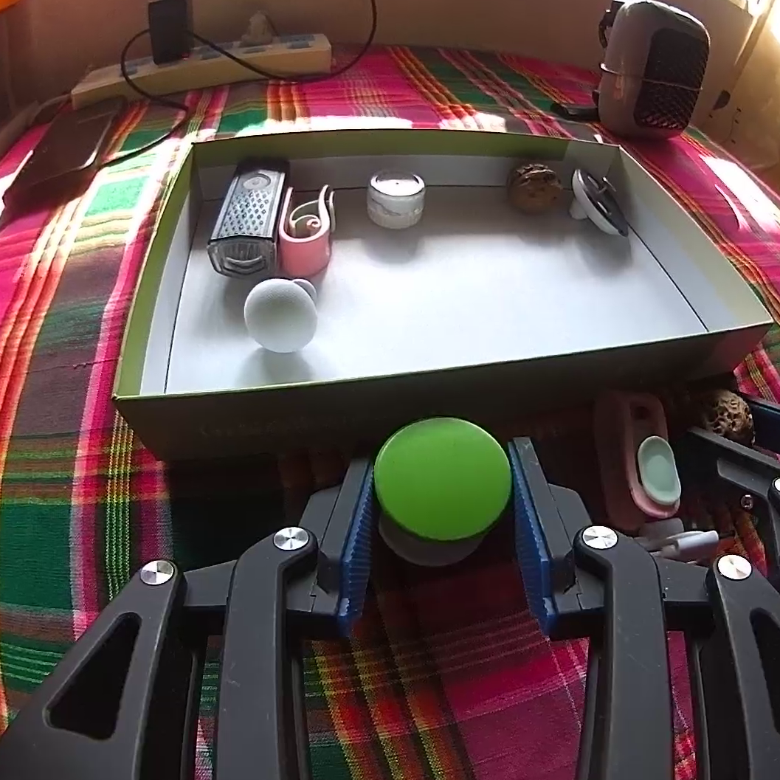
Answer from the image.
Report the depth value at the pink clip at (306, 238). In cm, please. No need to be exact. Close to 18 centimetres.
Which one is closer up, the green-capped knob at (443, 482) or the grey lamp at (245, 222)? The closer one is the green-capped knob.
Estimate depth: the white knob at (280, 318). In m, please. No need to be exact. 0.14 metres, roughly.
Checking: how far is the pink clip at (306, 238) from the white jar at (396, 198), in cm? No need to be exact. My estimate is 4 centimetres.
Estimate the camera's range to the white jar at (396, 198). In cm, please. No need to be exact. Estimated at 20 centimetres.
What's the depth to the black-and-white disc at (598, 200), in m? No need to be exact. 0.22 metres from the camera.
